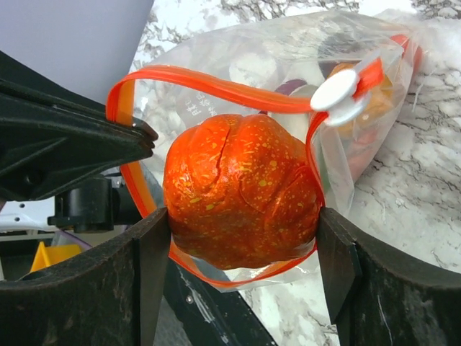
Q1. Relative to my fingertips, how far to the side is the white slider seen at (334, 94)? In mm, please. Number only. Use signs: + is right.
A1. 35

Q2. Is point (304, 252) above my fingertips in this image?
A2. No.

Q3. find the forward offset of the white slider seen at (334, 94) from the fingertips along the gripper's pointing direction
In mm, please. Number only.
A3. 16

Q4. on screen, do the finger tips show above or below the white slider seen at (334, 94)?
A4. Below.

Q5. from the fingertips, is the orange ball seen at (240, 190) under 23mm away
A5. No.

